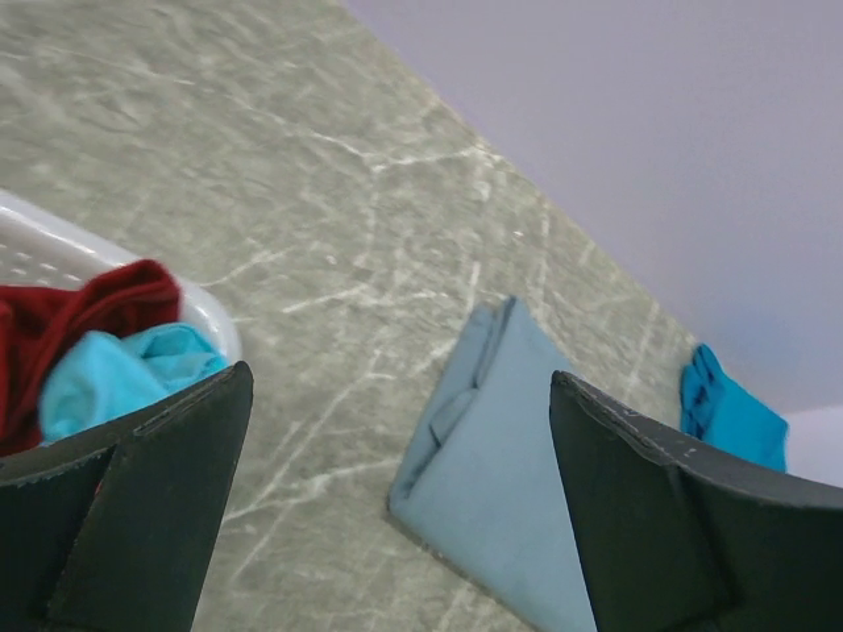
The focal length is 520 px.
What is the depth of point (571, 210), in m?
0.669
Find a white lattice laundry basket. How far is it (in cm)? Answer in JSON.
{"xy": [45, 250], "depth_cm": 23.1}
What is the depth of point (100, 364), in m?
0.199
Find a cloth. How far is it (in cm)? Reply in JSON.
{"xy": [478, 493], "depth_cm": 42.9}
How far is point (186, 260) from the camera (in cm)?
36.2
